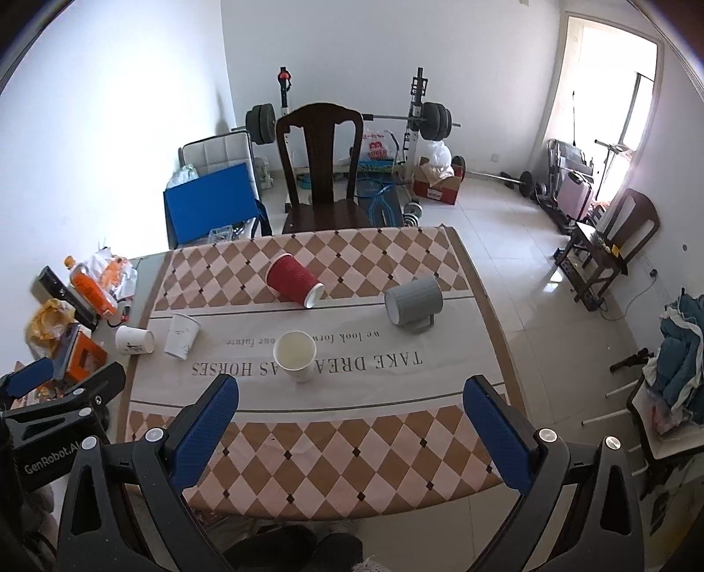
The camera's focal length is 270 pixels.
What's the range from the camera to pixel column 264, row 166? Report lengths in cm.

217.3 centimetres

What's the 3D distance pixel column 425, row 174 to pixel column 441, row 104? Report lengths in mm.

615 millimetres

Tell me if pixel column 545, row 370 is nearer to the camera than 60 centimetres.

no

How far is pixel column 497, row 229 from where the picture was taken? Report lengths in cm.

194.8 centimetres

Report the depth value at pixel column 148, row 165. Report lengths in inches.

33.2 inches

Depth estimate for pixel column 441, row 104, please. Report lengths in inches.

61.4 inches

